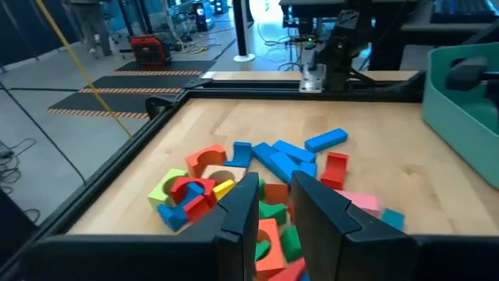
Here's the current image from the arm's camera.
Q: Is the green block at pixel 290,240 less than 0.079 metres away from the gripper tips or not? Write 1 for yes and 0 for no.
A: 0
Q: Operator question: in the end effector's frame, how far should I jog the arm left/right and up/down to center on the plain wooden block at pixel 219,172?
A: 5.9 centimetres to the left; 11.4 centimetres down
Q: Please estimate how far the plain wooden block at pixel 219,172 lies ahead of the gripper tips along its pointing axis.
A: 24.0 centimetres
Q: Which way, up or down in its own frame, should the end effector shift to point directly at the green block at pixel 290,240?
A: down
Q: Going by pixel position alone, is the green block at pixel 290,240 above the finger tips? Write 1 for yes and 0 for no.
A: 0
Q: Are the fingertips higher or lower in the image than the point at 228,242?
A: higher
